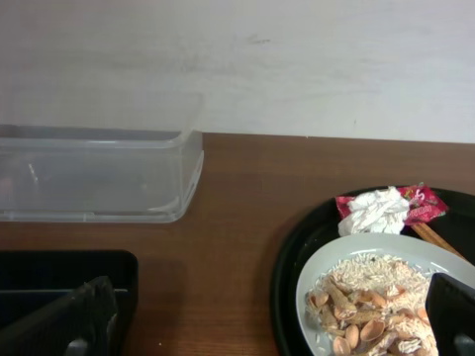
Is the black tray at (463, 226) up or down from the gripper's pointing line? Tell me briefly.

Go down.

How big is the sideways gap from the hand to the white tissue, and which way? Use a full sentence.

To line the gripper up with the white tissue, it needs to move 0.121m right.

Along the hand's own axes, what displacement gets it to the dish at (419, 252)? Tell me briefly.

The gripper should go 0.151m right, 0.142m down and 0.193m forward.

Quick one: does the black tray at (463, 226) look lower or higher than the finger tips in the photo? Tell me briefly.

In the photo, the black tray at (463, 226) appears higher than the finger tips.

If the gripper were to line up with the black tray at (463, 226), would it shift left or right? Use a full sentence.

Relative to the end effector, the black tray at (463, 226) falls on the right.

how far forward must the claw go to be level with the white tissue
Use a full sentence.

The white tissue lies ahead of the gripper tips, along the gripper axis, by 0.245m.

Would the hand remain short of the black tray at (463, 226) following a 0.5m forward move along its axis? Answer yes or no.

no

